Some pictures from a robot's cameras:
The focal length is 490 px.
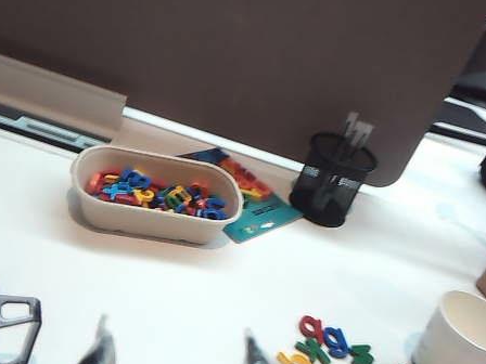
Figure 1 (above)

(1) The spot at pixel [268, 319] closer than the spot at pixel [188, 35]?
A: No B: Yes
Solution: B: Yes
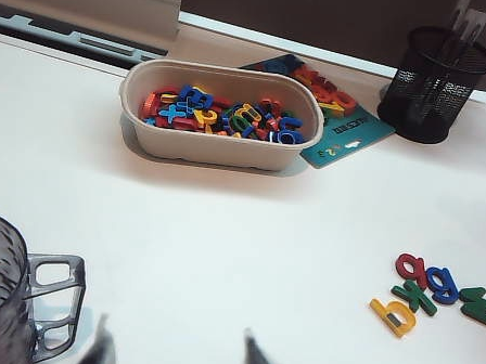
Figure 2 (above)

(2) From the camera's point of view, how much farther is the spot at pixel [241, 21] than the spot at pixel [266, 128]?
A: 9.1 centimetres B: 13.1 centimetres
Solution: B: 13.1 centimetres
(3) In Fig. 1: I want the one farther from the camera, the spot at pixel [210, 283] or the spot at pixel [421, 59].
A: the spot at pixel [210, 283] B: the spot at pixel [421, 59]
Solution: B: the spot at pixel [421, 59]
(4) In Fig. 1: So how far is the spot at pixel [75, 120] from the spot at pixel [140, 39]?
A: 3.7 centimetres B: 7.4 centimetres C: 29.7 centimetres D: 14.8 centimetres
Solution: D: 14.8 centimetres
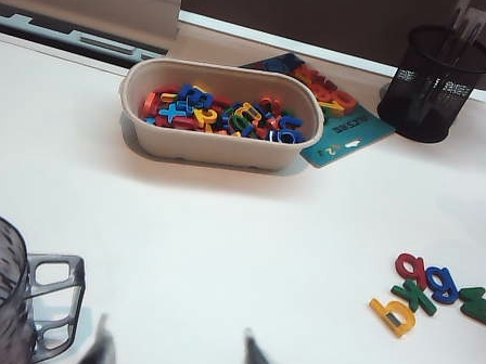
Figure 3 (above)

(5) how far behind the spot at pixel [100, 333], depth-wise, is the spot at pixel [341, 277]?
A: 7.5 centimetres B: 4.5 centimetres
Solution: A: 7.5 centimetres
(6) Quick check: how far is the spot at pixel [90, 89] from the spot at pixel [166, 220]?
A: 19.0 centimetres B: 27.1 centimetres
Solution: A: 19.0 centimetres
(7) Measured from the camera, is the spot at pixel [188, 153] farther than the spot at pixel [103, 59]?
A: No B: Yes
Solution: A: No
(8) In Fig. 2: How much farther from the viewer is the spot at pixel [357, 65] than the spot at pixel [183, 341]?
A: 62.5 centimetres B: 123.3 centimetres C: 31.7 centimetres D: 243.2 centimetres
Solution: C: 31.7 centimetres
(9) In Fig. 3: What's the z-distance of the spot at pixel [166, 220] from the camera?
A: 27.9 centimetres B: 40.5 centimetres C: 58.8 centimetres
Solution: B: 40.5 centimetres
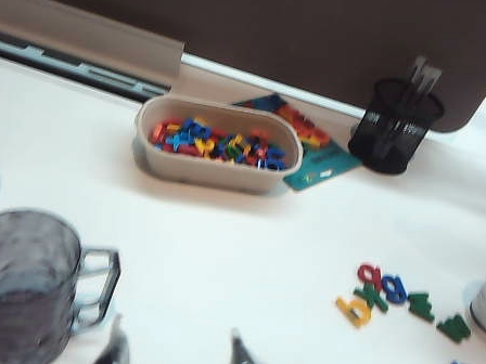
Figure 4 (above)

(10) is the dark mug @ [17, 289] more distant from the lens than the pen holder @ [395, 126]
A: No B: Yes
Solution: A: No
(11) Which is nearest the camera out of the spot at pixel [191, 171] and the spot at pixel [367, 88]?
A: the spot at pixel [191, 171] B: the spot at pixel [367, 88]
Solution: A: the spot at pixel [191, 171]
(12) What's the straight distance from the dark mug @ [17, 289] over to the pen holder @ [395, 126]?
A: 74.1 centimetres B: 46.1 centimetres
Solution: B: 46.1 centimetres
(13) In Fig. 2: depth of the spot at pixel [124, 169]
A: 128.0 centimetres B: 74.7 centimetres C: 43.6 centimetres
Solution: C: 43.6 centimetres
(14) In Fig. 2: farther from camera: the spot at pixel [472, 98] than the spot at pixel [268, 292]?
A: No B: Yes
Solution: B: Yes
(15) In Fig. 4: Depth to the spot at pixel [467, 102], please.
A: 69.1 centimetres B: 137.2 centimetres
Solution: A: 69.1 centimetres
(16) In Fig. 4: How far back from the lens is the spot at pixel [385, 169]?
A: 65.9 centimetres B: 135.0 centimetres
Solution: A: 65.9 centimetres
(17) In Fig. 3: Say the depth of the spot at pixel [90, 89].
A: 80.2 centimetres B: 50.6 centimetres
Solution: B: 50.6 centimetres
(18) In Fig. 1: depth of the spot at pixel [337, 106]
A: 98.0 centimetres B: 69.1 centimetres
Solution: B: 69.1 centimetres
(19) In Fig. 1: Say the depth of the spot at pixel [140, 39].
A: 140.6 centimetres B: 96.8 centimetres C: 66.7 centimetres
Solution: C: 66.7 centimetres
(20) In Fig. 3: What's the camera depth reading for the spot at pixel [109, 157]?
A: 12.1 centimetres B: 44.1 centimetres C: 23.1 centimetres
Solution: B: 44.1 centimetres
